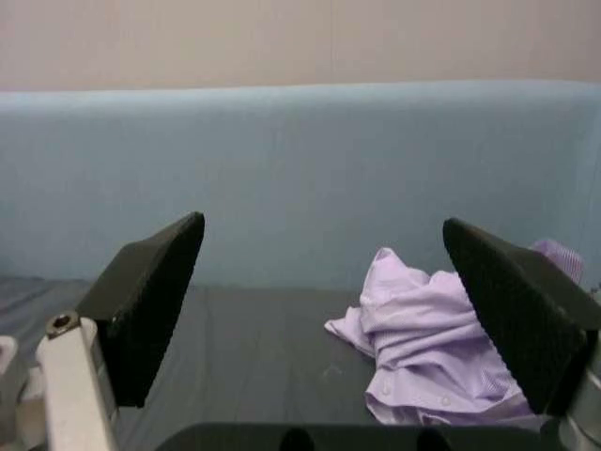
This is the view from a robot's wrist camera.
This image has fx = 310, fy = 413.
Q: Next, the distance between the surface at 35,153 and the surface at 496,54. In mm, please.
A: Around 1202mm.
Q: How far does the camera sit from the surface at 316,406? In mm, please.
A: Around 444mm.
Q: Does the surface at 551,85 lie farther from the camera than the surface at 449,359? Reply YES or NO.
A: YES.
